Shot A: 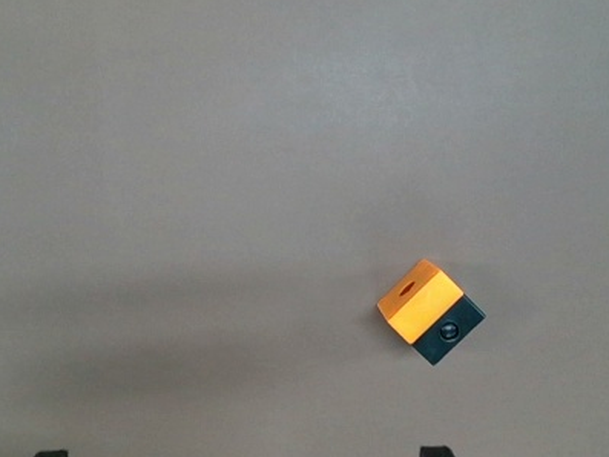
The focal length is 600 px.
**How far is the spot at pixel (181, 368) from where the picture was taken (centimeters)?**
64.6 cm

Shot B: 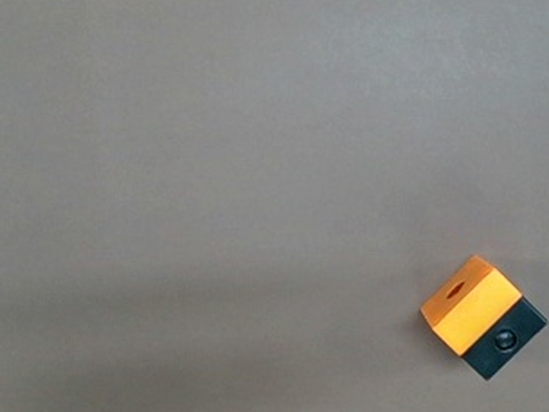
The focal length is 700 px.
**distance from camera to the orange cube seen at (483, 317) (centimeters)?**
55.0 cm

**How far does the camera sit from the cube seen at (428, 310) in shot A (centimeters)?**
56.6 cm

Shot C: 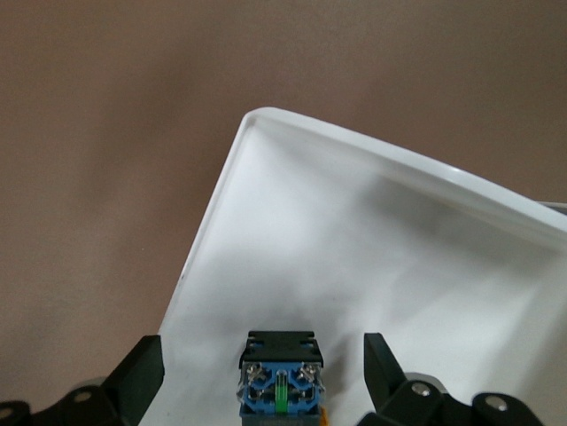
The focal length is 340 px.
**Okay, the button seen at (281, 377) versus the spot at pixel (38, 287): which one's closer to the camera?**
the button seen at (281, 377)

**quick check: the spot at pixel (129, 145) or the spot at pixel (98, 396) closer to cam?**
the spot at pixel (98, 396)

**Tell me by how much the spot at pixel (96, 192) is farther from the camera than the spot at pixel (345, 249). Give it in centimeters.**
20.0 cm

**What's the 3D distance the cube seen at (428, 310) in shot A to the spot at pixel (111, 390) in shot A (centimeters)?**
35.6 cm

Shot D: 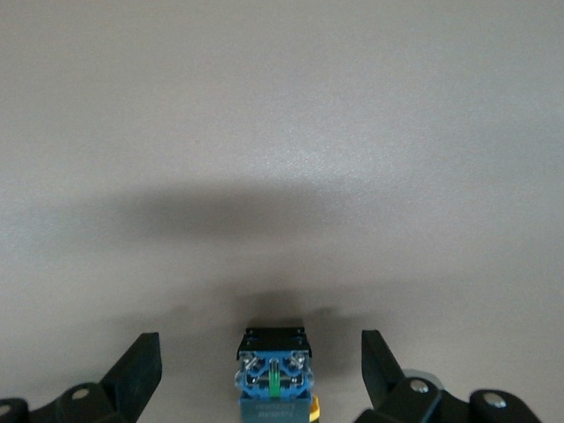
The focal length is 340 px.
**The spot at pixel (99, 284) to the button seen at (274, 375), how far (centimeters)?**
10.3 cm

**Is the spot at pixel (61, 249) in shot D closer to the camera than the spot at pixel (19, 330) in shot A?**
yes

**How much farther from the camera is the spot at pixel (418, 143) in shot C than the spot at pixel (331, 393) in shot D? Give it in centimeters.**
18.5 cm

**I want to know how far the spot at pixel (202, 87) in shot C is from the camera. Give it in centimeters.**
35.2 cm

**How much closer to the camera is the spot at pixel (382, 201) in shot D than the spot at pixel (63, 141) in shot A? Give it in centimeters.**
43.6 cm

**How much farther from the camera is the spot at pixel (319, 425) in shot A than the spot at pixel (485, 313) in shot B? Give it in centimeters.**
10.9 cm

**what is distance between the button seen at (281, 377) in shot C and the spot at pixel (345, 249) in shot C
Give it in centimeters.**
6.2 cm

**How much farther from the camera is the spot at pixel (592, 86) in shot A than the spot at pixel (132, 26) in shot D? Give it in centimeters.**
45.3 cm

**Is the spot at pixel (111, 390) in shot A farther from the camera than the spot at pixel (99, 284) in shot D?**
yes

